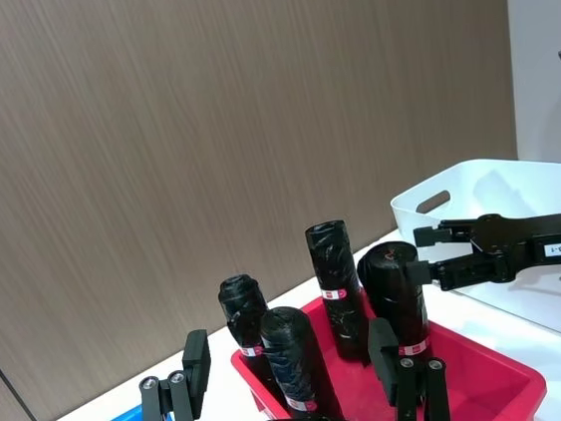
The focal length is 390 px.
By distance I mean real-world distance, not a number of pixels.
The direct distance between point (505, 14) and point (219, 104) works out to 0.619 m.
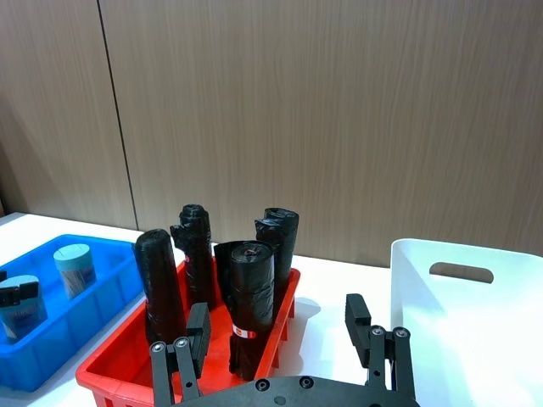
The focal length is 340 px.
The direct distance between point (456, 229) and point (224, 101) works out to 0.451 m.
